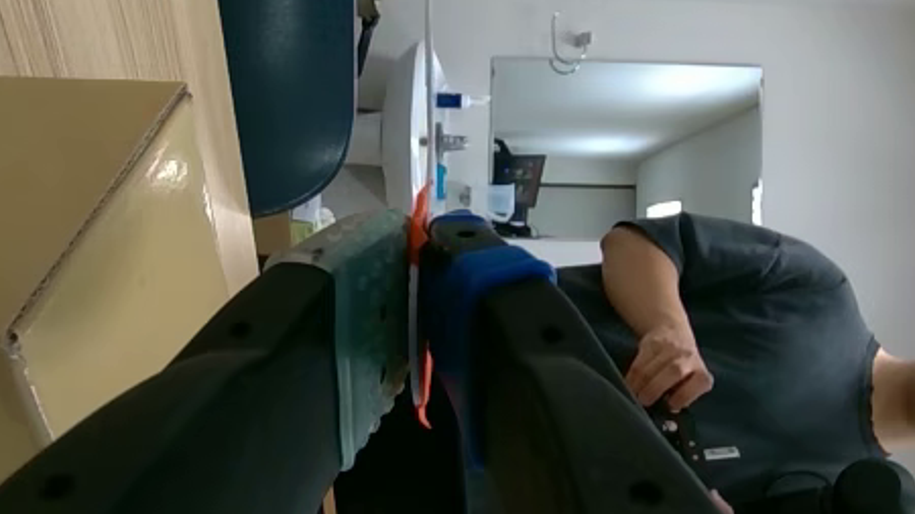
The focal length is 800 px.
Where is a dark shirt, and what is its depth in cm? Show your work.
Location: (783, 338)
Edge pixels: (736, 223), (807, 486)
Apparent size = √((807 − 736)² + (486 − 223)²) = 272 px
Physical size ≈ 36.9 cm
Depth = focal length × physical size ÷ apparent size = 800 × 36.9 ÷ 272 = 108.5 cm
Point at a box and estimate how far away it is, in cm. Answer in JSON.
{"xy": [25, 246], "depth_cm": 14.8}
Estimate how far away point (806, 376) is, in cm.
109.3
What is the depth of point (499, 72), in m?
2.715
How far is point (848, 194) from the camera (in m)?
2.616
